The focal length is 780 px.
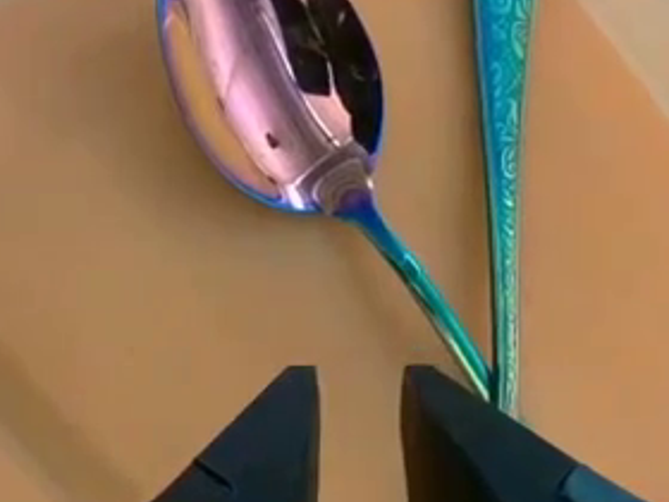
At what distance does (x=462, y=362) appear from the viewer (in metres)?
0.178

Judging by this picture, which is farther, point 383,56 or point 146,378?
point 383,56

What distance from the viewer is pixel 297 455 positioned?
0.250 ft

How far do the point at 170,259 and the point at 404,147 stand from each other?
59 mm

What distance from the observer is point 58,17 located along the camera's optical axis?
0.162 m

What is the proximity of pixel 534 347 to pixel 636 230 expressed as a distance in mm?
41

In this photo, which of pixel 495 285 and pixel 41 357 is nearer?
pixel 41 357

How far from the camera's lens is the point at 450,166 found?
0.605 feet

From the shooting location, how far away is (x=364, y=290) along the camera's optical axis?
6.90 inches

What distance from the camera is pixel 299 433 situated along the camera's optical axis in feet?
0.267

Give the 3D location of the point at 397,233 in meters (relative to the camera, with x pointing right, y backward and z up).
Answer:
(0.014, -0.179, 0.004)

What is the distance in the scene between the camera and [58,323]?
156 mm

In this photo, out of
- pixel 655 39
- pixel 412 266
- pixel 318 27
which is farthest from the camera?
pixel 655 39

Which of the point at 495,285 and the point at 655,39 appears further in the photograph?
the point at 655,39

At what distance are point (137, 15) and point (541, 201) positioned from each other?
10.2 centimetres

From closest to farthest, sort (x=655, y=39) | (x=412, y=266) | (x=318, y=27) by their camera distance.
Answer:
(x=318, y=27)
(x=412, y=266)
(x=655, y=39)

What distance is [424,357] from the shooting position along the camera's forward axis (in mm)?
178

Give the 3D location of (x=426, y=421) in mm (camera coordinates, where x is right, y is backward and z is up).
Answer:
(11, -90, -20)

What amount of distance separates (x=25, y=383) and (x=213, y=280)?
0.143 ft

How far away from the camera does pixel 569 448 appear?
0.187m

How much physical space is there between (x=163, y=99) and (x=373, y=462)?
0.301 feet

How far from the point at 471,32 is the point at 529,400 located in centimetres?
8.8

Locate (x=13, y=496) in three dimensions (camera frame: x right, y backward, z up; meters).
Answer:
(-0.064, -0.151, -0.049)
